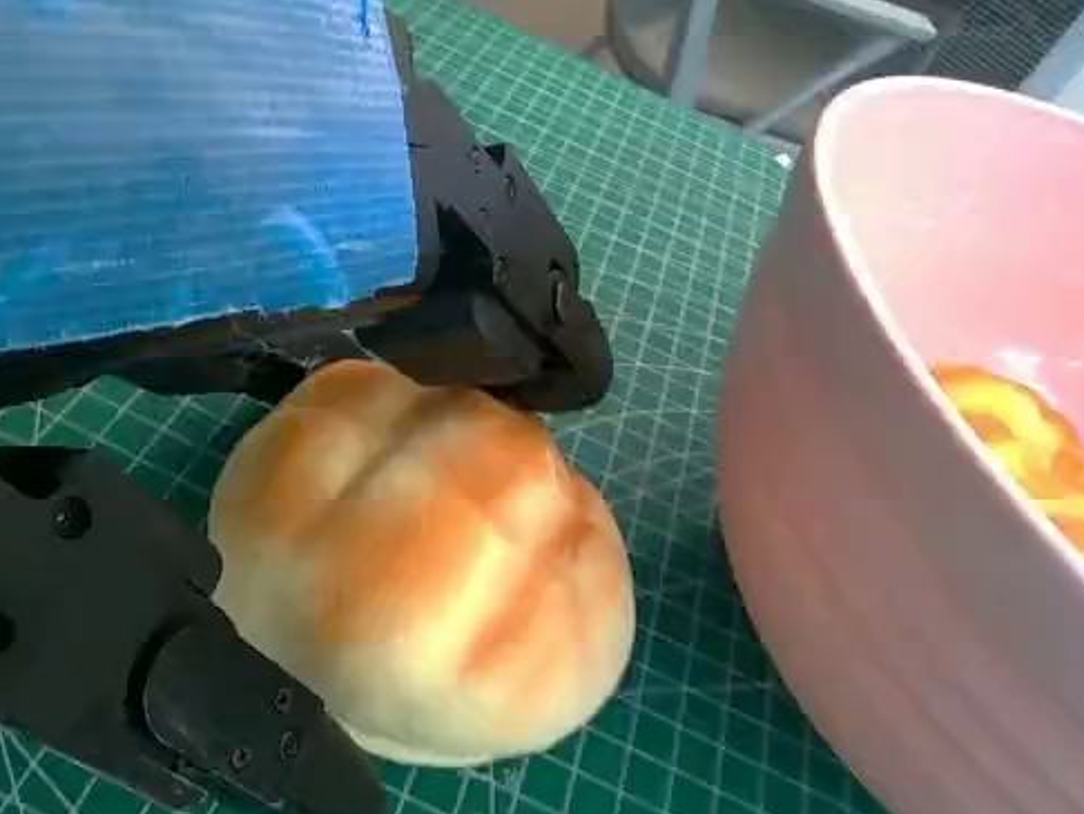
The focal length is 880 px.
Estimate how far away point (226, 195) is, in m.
0.068
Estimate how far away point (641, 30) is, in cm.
115.0
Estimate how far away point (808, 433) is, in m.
0.135
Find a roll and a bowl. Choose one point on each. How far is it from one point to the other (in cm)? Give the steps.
Roll: at (422, 563), depth ≈ 13.6 cm
Bowl: at (891, 540), depth ≈ 12.1 cm
Gap across the image ≈ 6.5 cm
Depth gap = 13.6 - 12.1 = 1.5 cm
Straight-line distance = √(gap across the image² + depth gap²) = √(6.5² + 1.5²) = 6.7 cm
